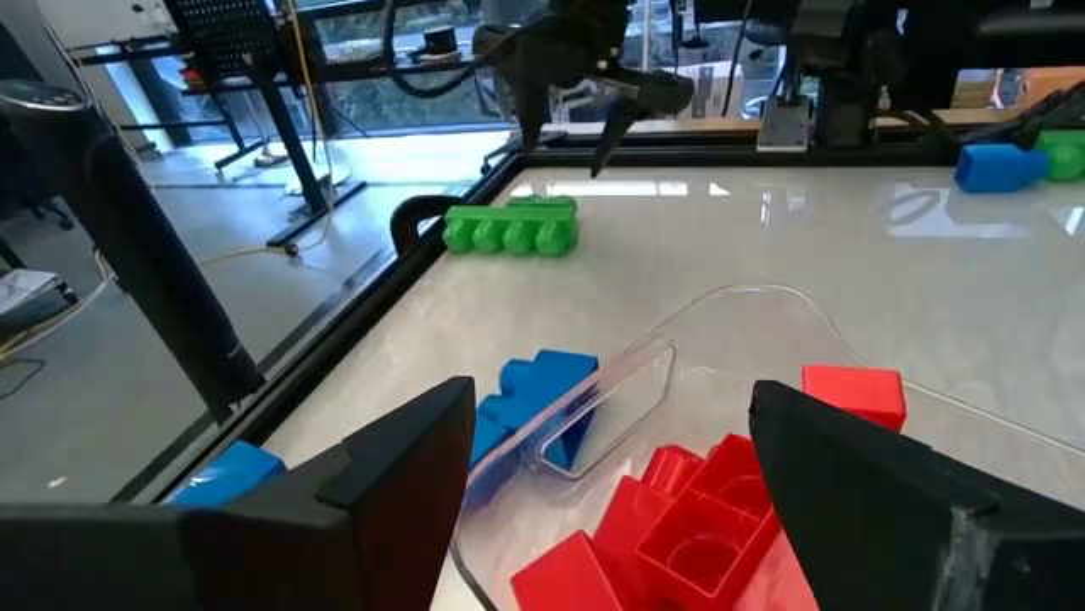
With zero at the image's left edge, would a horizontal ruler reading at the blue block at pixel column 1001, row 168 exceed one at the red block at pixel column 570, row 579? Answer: Yes.
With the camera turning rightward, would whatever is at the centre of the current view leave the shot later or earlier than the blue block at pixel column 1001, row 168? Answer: Earlier.
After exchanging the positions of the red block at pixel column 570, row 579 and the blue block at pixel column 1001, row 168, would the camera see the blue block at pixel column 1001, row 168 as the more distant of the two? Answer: No.
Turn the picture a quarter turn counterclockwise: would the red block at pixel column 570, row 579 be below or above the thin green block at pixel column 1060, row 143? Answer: Below.
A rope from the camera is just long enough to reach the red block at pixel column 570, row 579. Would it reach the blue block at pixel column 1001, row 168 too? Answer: No.
